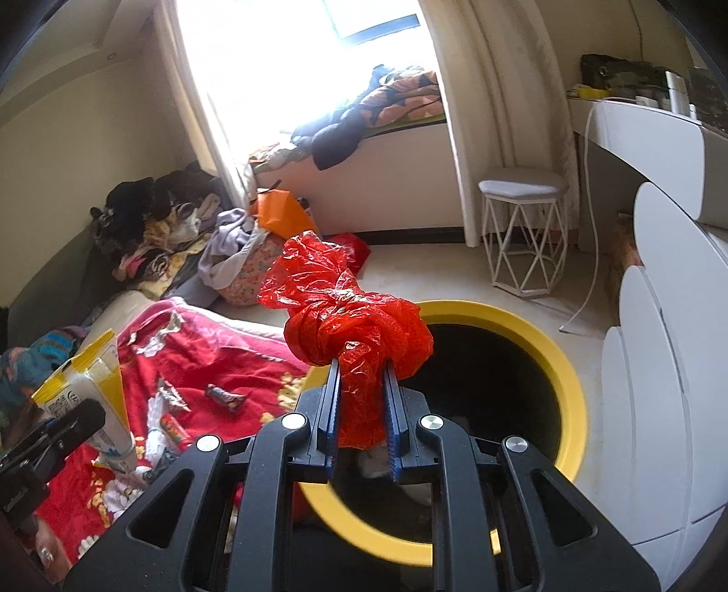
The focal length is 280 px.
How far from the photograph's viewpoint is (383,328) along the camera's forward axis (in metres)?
0.118

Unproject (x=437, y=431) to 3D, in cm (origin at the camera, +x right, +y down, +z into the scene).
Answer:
(2.2, 3.9, 7.3)

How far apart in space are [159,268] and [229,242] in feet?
1.837

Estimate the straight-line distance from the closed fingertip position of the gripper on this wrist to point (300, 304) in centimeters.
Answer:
5.4

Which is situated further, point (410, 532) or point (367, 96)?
point (367, 96)

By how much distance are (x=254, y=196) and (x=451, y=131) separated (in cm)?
144.2

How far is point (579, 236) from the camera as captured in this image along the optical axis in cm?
100.3

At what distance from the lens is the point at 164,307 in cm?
71.9

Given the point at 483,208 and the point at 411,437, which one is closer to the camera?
the point at 411,437

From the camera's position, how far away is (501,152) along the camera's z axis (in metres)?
0.957

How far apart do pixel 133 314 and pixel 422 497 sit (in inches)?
48.39

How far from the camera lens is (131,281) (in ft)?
4.597

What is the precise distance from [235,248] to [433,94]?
1.298 m

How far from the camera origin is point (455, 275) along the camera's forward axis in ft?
4.102

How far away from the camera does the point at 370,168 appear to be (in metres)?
1.382

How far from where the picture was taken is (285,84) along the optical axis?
162.0 cm

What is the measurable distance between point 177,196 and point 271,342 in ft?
5.638

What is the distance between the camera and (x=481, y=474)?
2.53 inches

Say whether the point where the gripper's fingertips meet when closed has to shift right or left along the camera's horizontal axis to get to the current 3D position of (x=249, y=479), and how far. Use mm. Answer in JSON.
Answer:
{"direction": "left", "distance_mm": 29}

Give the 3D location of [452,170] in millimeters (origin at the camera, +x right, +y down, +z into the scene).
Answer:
(434, -619, 1203)

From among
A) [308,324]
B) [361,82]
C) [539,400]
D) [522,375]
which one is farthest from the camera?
[361,82]

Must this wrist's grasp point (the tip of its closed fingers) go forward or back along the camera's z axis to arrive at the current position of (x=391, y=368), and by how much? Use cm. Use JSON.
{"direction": "back", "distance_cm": 2.1}

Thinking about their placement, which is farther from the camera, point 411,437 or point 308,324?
point 308,324

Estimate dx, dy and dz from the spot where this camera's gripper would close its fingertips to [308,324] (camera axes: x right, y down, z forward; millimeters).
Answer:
(-28, -24, 9)

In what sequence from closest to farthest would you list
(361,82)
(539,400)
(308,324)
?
(308,324), (539,400), (361,82)

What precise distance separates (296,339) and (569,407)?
0.778 ft

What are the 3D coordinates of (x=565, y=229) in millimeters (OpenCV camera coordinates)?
(748, -255, 807)
